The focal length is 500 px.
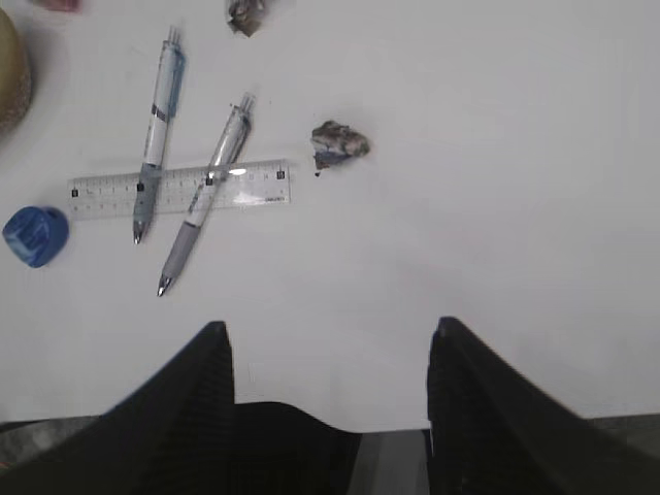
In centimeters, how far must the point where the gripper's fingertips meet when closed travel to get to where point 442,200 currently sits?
21.6

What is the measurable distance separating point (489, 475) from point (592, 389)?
0.864ft

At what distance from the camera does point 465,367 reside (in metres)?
0.093

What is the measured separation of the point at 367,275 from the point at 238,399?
124 mm

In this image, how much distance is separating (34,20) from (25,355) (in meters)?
0.250

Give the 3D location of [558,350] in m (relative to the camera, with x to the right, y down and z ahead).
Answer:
(0.137, 0.074, 0.308)

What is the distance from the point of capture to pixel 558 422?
0.250ft

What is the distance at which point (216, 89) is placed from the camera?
35.0cm

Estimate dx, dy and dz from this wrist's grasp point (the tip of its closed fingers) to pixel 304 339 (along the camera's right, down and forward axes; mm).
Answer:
(-17, 49, 218)

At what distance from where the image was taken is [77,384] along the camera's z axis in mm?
373

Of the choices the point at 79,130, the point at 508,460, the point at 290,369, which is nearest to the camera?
the point at 508,460

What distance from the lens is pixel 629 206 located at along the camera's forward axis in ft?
0.982

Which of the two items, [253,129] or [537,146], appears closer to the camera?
[537,146]

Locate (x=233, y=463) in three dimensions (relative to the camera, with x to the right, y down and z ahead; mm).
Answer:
(-67, 161, 348)

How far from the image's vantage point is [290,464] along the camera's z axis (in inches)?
13.59

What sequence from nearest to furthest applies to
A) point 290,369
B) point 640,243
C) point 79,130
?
point 640,243, point 290,369, point 79,130

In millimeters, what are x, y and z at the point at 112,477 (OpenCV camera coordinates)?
(-27, 30, 62)

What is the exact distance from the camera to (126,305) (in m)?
0.365

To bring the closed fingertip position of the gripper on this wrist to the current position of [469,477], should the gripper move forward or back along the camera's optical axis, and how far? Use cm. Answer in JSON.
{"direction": "back", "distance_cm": 2.8}

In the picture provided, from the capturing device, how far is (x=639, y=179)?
0.978ft

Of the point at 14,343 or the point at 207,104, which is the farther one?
the point at 14,343

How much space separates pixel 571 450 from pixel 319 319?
274mm

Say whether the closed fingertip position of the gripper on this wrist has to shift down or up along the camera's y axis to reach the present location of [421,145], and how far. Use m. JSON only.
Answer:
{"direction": "up", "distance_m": 0.078}

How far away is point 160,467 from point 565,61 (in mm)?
314

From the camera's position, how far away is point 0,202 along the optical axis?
38.5cm

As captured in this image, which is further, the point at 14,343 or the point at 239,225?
the point at 14,343

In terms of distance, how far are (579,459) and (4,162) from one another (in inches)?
16.94
